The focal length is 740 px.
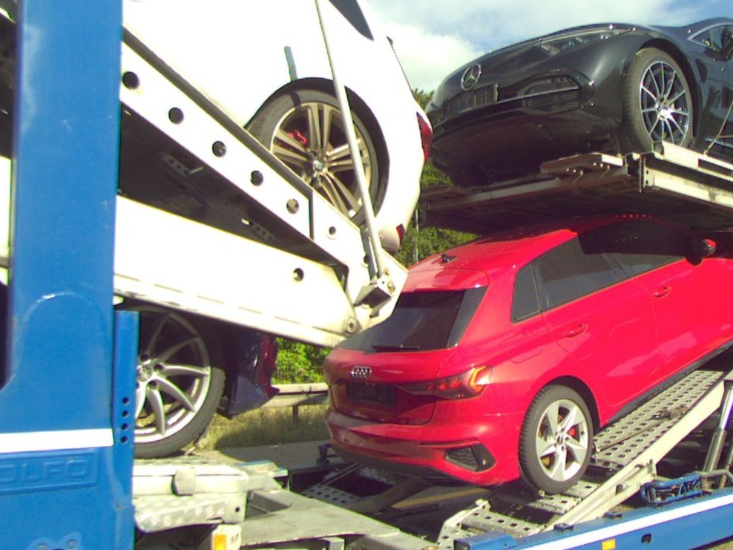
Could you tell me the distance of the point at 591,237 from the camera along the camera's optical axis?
15.9ft

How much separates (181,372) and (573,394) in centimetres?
246

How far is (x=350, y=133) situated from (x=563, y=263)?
1.93 meters

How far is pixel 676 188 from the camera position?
4.45 m

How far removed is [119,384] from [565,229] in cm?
338

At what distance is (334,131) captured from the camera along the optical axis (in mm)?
3303

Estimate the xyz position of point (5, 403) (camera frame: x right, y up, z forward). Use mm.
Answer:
(-1164, -406, 2488)

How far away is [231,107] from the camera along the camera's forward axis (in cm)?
288

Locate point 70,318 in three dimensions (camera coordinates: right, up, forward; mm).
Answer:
(-880, -132, 2298)

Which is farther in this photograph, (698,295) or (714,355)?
(714,355)

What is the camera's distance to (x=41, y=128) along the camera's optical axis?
3.97 meters

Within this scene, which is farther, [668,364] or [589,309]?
[668,364]

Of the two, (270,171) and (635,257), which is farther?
(635,257)

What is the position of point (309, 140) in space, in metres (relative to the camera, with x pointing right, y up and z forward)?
(-0.23, 0.54, 3.21)

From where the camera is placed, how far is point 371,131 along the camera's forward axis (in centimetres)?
321

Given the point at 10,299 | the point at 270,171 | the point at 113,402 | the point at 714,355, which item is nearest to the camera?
the point at 113,402

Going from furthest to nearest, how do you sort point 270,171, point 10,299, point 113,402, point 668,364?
point 668,364
point 270,171
point 10,299
point 113,402

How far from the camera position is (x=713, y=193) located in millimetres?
4674

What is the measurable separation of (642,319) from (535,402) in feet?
3.74

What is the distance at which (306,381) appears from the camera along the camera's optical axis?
326 cm

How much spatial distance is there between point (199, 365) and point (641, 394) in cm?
295

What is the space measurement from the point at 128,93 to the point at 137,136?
127 millimetres

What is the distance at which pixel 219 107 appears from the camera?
9.33ft
